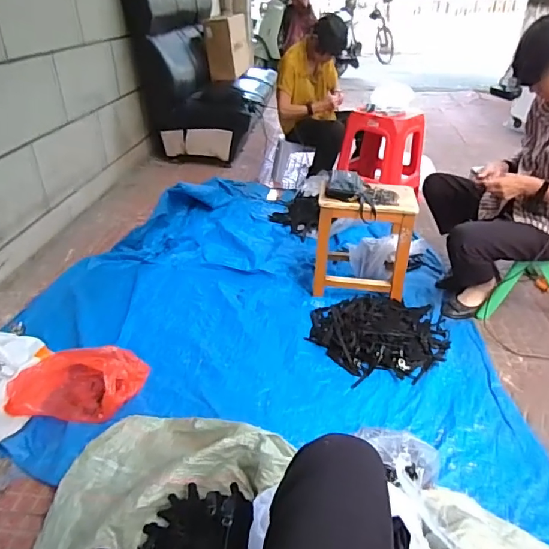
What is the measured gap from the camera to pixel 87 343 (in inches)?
55.57

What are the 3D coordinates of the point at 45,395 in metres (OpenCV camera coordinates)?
(-0.592, 0.313, 1.199)

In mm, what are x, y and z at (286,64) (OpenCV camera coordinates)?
(57, -1029, 2267)

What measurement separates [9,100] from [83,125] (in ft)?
1.410

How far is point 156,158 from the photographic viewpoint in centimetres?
268.2

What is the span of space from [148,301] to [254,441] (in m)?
0.782

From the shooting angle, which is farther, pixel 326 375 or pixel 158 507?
pixel 326 375

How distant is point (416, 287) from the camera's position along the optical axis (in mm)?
1713

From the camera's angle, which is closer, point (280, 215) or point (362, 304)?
point (362, 304)

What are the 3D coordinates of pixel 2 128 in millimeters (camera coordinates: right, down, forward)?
(-946, -508, 1611)

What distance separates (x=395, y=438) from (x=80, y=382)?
2.660 feet

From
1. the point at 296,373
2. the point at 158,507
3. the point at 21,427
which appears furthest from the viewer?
the point at 296,373

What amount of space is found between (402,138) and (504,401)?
1.290 m

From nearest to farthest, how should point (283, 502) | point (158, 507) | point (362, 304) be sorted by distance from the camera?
point (283, 502) < point (158, 507) < point (362, 304)

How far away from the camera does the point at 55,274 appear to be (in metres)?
1.715

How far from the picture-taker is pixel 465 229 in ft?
4.299

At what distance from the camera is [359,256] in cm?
169.3

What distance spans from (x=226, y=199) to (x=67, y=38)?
37.04 inches

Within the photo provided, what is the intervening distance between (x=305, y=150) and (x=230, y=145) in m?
0.479

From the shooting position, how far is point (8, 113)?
1.642 m

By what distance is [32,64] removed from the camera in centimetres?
174.2

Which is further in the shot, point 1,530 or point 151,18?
point 151,18

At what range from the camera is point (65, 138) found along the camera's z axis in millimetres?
1952
